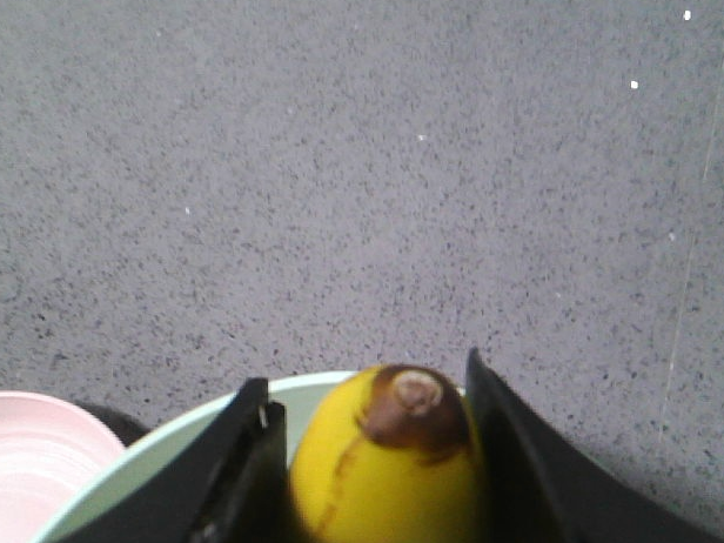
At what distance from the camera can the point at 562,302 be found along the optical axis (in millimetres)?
284

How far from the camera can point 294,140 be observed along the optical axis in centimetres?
37.8

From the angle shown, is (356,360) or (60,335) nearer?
(356,360)

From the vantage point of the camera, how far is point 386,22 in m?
0.43

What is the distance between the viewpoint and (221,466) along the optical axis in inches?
3.20

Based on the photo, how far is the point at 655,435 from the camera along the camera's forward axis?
0.24 metres

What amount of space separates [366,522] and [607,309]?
0.744 ft

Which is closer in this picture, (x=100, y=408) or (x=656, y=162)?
(x=100, y=408)

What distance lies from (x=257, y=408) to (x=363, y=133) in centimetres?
29.6

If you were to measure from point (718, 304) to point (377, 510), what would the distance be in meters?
0.25

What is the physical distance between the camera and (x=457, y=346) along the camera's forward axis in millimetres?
280

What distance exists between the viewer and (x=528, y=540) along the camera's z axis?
0.08m

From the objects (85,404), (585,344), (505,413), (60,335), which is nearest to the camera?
(505,413)

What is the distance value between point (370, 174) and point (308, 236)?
0.06m

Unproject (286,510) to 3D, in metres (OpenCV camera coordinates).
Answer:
(-0.012, 0.039, 0.096)

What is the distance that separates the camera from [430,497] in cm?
8.6

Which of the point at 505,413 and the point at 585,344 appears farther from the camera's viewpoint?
the point at 585,344

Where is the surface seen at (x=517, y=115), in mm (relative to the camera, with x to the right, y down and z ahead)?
(97, -97, 359)

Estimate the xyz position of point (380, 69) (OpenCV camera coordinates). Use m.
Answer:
(0.013, -0.141, 0.404)

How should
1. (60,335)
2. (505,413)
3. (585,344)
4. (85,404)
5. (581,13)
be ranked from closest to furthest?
1. (505,413)
2. (585,344)
3. (85,404)
4. (60,335)
5. (581,13)

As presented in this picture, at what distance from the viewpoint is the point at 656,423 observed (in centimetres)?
24.7

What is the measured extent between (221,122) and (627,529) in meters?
0.38

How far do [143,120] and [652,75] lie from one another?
340mm
